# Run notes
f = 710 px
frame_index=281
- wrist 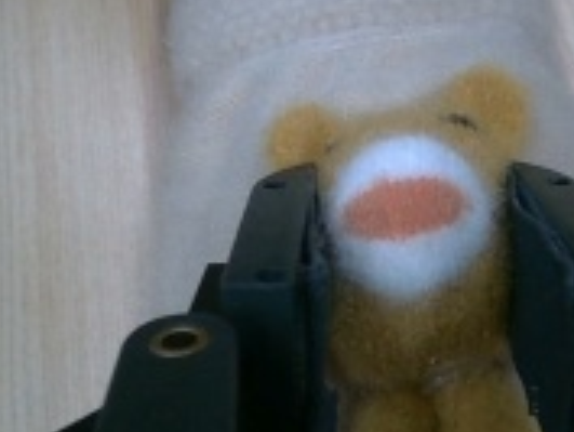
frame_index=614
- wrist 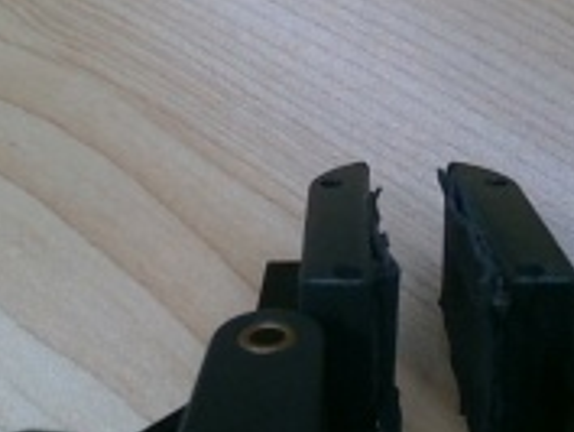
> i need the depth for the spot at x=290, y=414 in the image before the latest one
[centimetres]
7.6
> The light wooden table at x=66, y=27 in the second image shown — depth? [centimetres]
15.0
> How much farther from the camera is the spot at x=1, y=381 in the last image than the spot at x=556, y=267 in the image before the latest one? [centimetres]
5.0
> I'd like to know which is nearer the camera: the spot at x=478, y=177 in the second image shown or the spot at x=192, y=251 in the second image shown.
spot at x=478, y=177 in the second image shown
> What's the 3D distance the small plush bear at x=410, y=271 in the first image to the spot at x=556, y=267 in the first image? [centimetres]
1.9
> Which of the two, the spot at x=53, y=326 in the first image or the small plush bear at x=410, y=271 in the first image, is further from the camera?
spot at x=53, y=326 in the first image
